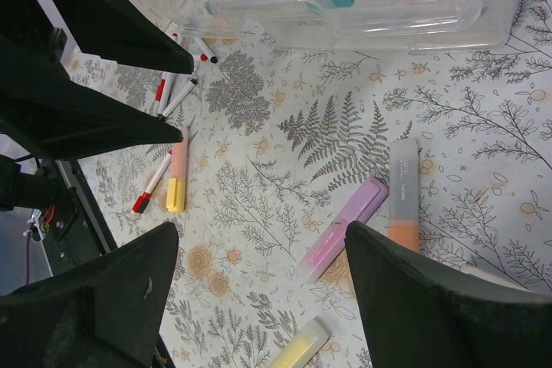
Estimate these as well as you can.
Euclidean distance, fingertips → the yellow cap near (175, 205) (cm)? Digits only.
30.5
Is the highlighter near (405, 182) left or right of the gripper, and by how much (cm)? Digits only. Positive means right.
12.3
